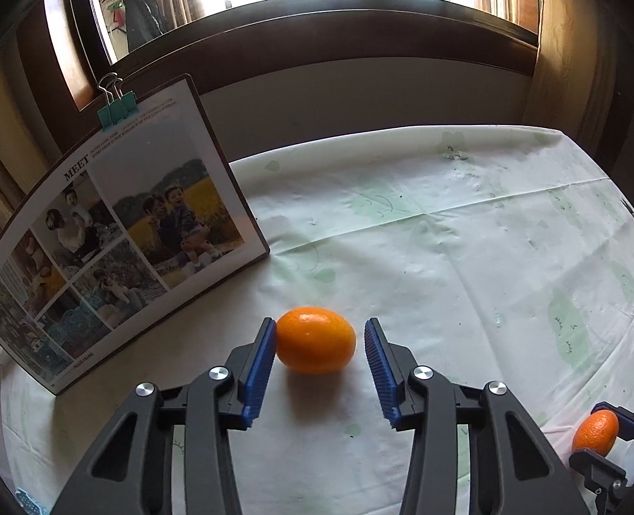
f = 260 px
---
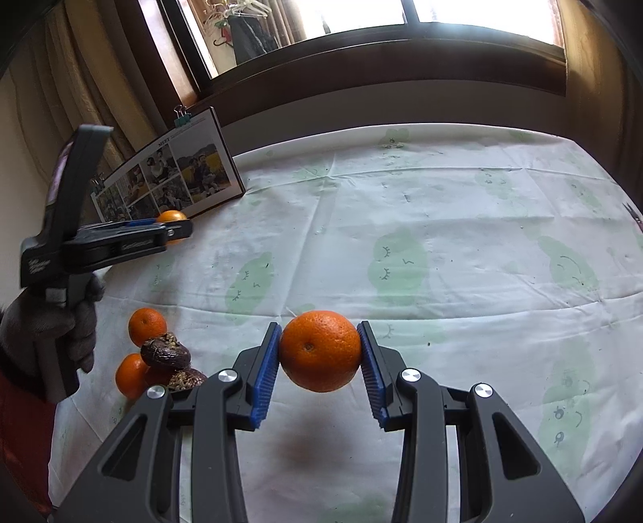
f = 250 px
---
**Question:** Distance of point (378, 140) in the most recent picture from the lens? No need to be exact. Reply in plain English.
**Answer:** Close to 32 centimetres.

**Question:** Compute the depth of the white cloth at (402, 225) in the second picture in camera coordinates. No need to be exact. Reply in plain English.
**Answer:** Roughly 20 centimetres.

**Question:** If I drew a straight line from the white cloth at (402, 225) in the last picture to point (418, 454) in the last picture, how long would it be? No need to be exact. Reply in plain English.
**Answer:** 18 centimetres or so.

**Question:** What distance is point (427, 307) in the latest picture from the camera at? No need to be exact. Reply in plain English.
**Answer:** It's 15 centimetres away.

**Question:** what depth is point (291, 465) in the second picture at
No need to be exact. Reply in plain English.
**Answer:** 10 centimetres from the camera.

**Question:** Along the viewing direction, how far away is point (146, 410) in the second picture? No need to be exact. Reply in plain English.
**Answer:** Roughly 5 centimetres from the viewpoint.

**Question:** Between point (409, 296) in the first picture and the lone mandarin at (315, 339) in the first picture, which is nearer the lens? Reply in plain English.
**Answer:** The lone mandarin at (315, 339) in the first picture, it seems.

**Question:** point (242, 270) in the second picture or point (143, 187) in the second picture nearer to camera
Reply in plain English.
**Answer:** Point (242, 270) in the second picture, by the look of it.

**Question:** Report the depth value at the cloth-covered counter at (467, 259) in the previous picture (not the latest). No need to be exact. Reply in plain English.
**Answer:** Somewhere near 17 centimetres.

